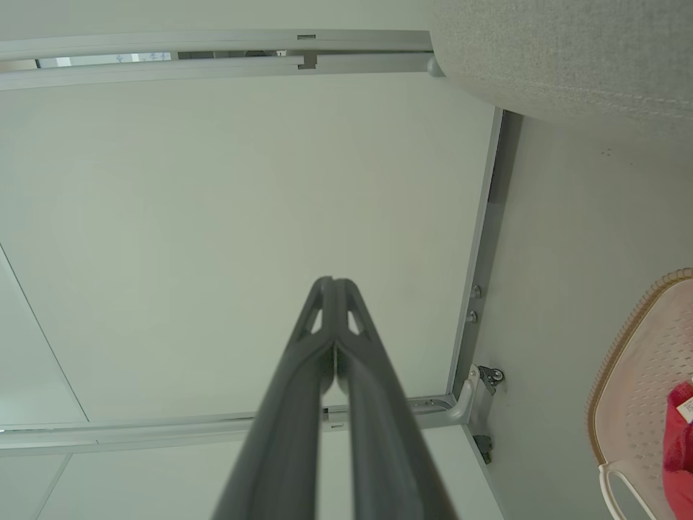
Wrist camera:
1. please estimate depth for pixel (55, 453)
approximately 972 millimeters
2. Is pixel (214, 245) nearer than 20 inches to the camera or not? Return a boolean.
false
